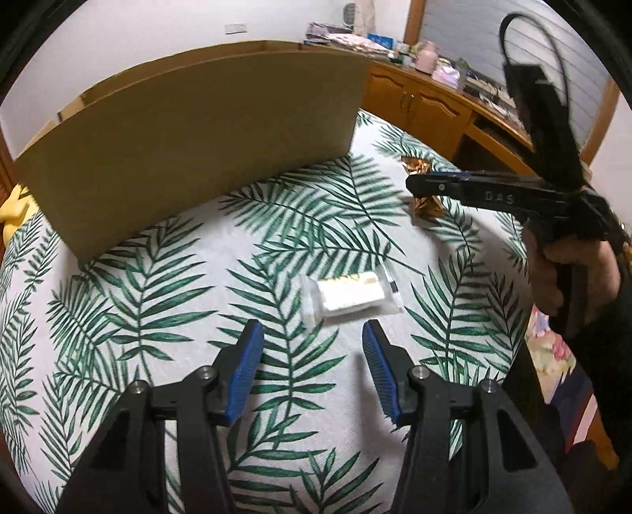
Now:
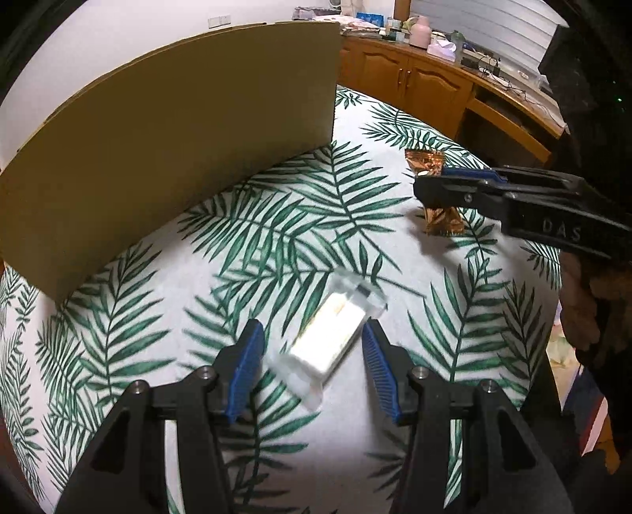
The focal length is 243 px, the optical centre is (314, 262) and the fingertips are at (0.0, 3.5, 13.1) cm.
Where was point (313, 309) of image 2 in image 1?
[338, 275]
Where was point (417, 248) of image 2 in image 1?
[417, 240]
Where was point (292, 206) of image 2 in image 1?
[319, 199]
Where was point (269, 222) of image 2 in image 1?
[302, 209]
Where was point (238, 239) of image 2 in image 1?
[276, 219]
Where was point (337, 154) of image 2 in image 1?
[354, 163]
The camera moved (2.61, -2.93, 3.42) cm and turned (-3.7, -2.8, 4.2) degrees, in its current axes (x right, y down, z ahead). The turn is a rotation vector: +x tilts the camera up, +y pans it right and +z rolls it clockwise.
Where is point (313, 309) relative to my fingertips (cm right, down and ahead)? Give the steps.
In image 1: (338, 275)
Lens distortion: small
Without the rotation = (338, 275) rotated by (3.7, 2.8, -4.2) degrees = (350, 257)
Shift in y = 257 − 309 = -52 px
Pixels from centre = 257 − 262 = -5 px
Depth = (focal length × move down − pixels from centre × move ahead) ÷ shift = (243 × (-2.93) − (-5) × 3.42) ÷ (-52) = (-711.99 − (-17.1)) ÷ (-52) = -694.89 ÷ (-52) = 13.4 cm
Right of the camera = (x − centre x) × depth ÷ focal length = (313 − 314) × 13.4 ÷ 243 = -0.1 cm
Down from the camera = (y − centre y) × depth ÷ focal length = (309 − 262) × 13.4 ÷ 243 = 2.6 cm
Offset = (right, down, depth) − fingertips = (-0.1, 2.6, 13.4) − (0.0, 3.5, 13.1) = (-0.1, -0.9, 0.3) cm
If I closed now, would that point be between the fingertips? maybe
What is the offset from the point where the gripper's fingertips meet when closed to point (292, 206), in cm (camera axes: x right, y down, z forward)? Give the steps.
In image 1: (319, 199)
Lens distortion: small
Without the rotation = (319, 199) rotated by (3.7, 2.8, -4.2) degrees = (326, 181)
Shift in x = 326 − 292 = 34 px
Pixels from centre = 326 − 314 = 12 px
Depth = (focal length × move right − pixels from centre × move ahead) ÷ shift = (243 × 2.61 − 12 × 3.42) ÷ 34 = (634.23 − 41.04) ÷ 34 = 593.19 ÷ 34 = 17.4 cm
Right of the camera = (x − centre x) × depth ÷ focal length = (292 − 314) × 17.4 ÷ 243 = -1.6 cm
Down from the camera = (y − centre y) × depth ÷ focal length = (206 − 262) × 17.4 ÷ 243 = -4.0 cm
Offset = (right, down, depth) − fingertips = (-1.6, -4.0, 17.4) − (0.0, 3.5, 13.1) = (-1.6, -7.5, 4.3) cm
If I closed now, would that point be between the fingertips? no
